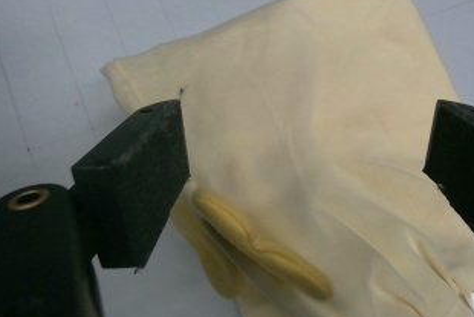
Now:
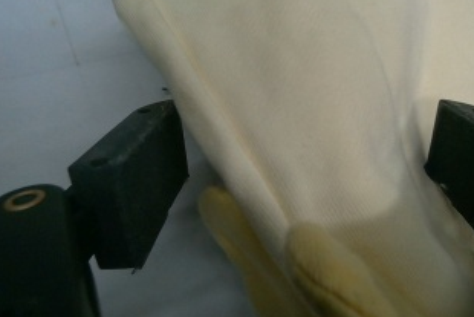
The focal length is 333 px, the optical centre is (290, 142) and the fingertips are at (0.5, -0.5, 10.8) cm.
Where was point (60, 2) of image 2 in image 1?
[80, 90]
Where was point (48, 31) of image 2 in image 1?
[73, 109]
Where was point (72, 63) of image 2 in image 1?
[89, 128]
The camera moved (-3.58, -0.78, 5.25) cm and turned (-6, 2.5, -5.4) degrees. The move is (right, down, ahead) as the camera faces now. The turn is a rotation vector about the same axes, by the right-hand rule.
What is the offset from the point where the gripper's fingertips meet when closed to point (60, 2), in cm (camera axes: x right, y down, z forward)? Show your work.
Match in image 1: (80, 90)
Lens distortion: small
With the camera's turn undone = (80, 90) rotated by (6, -2.5, 5.4) degrees = (61, 30)
Disparity in y = 30 - 2 = 28 px
Pixels from centre = 30 - 142 = -112 px
Depth = (focal length * move down - pixels from centre * move ahead) / disparity = (333 * (-0.78) - (-112) * 5.25) / 28 = (-259.74 - (-588)) / 28 = 328.26 / 28 = 11.7 cm
Right of the camera = (x - centre x) * depth / focal length = (60 - 290) * 11.7 / 333 = -8.1 cm
Down from the camera = (y - centre y) * depth / focal length = (2 - 142) * 11.7 / 333 = -4.9 cm
From the fingertips = (right, down, depth) - fingertips = (-8.1, -4.9, 11.7) - (0.5, -0.5, 10.8) = (-8.6, -4.4, 0.9) cm
Between the fingers? no
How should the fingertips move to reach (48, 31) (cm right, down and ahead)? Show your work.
Match in image 1: (73, 109)
Lens distortion: small
With the camera's turn undone = (73, 109) rotated by (6, -2.5, 5.4) degrees = (53, 50)
Disparity in y = 50 - 31 = 19 px
Pixels from centre = 50 - 142 = -92 px
Depth = (focal length * move down - pixels from centre * move ahead) / disparity = (333 * (-0.78) - (-92) * 5.25) / 19 = (-259.74 - (-483)) / 19 = 223.26 / 19 = 11.8 cm
Right of the camera = (x - centre x) * depth / focal length = (48 - 290) * 11.8 / 333 = -8.6 cm
Down from the camera = (y - centre y) * depth / focal length = (31 - 142) * 11.8 / 333 = -3.9 cm
From the fingertips = (right, down, depth) - fingertips = (-8.6, -3.9, 11.8) - (0.5, -0.5, 10.8) = (-9.1, -3.4, 1.0) cm
Between the fingers? no
